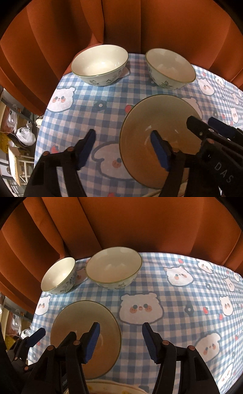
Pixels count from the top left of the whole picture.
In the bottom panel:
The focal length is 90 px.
Tell me which of the surface at column 148, row 333 and the surface at column 114, row 269 is more distant from the lens. Answer: surface at column 114, row 269
I want the one farther from the camera, the surface at column 81, row 245 or the surface at column 191, row 300. Answer: surface at column 81, row 245
For the surface at column 141, row 374 and the surface at column 129, row 234, which is farther from the camera? Answer: surface at column 129, row 234
Depth reading at the surface at column 77, row 300 (cm)? Leave out the unit. Answer: 24.0
Give me the direct distance from the surface at column 148, row 333 to the surface at column 114, row 269. Answer in cm. Leave out the unit. Answer: 19.0
